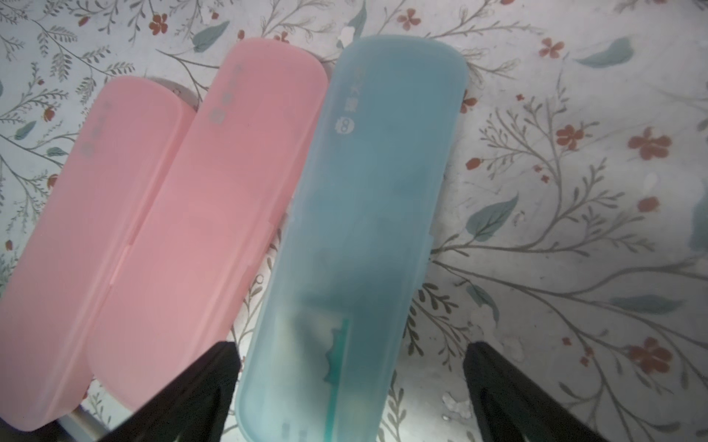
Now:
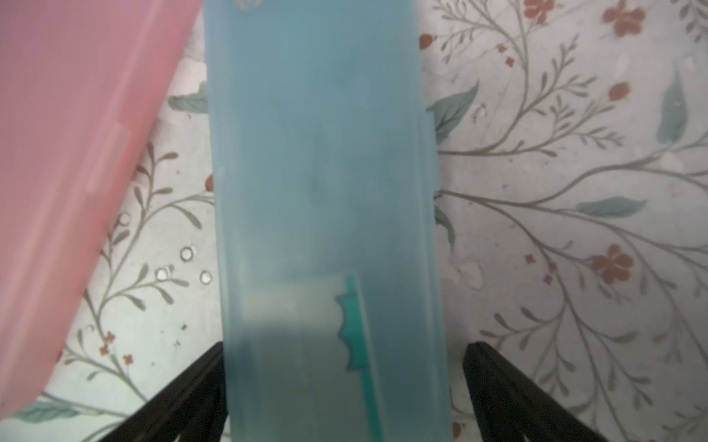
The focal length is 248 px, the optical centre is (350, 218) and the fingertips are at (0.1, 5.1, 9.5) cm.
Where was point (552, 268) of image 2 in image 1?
[588, 352]
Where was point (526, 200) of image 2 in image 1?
[562, 291]
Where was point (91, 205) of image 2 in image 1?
[247, 272]
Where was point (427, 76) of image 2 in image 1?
[475, 188]
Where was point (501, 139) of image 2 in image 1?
[538, 239]
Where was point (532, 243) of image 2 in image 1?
[568, 328]
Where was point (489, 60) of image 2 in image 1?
[527, 177]
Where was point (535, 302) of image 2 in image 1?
[573, 380]
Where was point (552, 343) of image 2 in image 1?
[591, 420]
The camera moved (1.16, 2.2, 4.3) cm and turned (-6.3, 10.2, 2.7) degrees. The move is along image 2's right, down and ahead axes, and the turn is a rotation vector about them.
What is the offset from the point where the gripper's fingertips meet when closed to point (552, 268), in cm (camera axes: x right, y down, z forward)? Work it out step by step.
Same point in image 1: (588, 352)
Lens distortion: small
Without the rotation = (588, 352) rotated by (6.3, -10.2, -2.7) degrees = (511, 296)
Shift in x = 511 − 552 = -41 px
Pixels from centre = 511 − 350 = 161 px
Depth = (focal length × move right − pixels from centre × move ahead) / shift = (248 × 1.16 − 161 × 4.3) / (-41) = (287.68 − 692.3) / (-41) = -404.62 / (-41) = 9.9 cm
Right of the camera = (x − centre x) × depth / focal length = (552 − 350) × 9.9 / 248 = 8.1 cm
Down from the camera = (y − centre y) × depth / focal length = (268 − 218) × 9.9 / 248 = 2.0 cm
From the fingertips = (right, down, depth) − fingertips = (8.1, 2.0, 9.9) − (0.1, 5.1, 9.5) = (8.0, -3.1, 0.4) cm
Would closing now pinch that exact spot? no
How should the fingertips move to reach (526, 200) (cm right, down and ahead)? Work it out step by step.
Same point in image 1: (562, 291)
Lens distortion: small, but non-square pixels can throw off triangulation
Depth ≈ 10.3 cm
Right of the camera = (x − centre x) × depth / focal length = (526 − 350) × 10.3 / 248 = 7.3 cm
Down from the camera = (y − centre y) × depth / focal length = (200 − 218) × 10.3 / 248 = -0.7 cm
From the fingertips = (right, down, depth) − fingertips = (7.3, -0.7, 10.3) − (0.1, 5.1, 9.5) = (7.2, -5.8, 0.8) cm
Would closing now pinch that exact spot? no
